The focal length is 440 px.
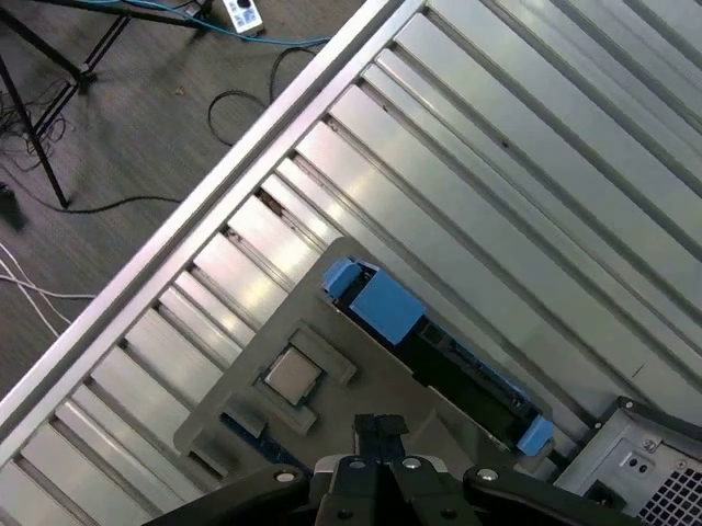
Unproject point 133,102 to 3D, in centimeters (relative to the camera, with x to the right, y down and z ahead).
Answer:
(-59.1, -45.5, 118.5)

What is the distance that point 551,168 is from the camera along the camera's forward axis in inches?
13.70

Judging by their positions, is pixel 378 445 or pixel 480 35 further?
pixel 480 35

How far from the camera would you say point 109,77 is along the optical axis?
1183 millimetres

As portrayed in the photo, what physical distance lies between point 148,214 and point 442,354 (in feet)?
3.841

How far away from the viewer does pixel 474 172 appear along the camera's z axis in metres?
0.348

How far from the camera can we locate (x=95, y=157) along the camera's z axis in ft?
3.875

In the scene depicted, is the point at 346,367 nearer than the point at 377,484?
No

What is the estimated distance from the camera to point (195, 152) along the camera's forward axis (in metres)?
1.190

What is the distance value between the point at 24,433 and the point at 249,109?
3.386 ft

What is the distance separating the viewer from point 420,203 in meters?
0.349

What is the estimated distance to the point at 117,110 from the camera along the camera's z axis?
118.3 cm

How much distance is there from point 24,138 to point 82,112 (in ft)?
0.561

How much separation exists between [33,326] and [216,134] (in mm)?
724

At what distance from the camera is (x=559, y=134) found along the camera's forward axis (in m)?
0.353

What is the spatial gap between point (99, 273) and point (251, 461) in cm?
105.4

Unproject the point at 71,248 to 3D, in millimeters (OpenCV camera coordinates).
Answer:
(-755, -54, 1179)

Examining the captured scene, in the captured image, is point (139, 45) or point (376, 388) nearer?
point (376, 388)

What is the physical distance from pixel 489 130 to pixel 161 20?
1098 mm

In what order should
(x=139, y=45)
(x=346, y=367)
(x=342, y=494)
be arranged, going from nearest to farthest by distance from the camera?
(x=342, y=494) < (x=346, y=367) < (x=139, y=45)

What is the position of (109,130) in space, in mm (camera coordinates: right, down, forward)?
(-655, -376, 1182)

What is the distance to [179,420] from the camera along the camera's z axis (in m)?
0.338

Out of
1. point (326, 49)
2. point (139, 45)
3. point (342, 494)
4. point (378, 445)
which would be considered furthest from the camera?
point (139, 45)
